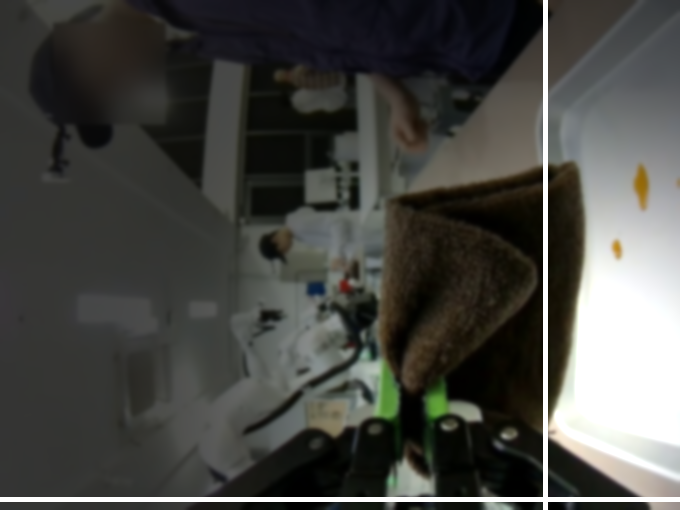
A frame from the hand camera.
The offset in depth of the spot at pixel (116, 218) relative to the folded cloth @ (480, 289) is 7.6ft.
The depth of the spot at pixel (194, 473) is 10.8ft.
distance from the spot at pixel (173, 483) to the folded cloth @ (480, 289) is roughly 12.0ft
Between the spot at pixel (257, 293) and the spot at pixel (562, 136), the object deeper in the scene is the spot at pixel (257, 293).
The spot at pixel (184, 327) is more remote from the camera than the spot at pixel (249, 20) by 10.3ft.
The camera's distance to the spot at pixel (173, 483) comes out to 9.2ft.
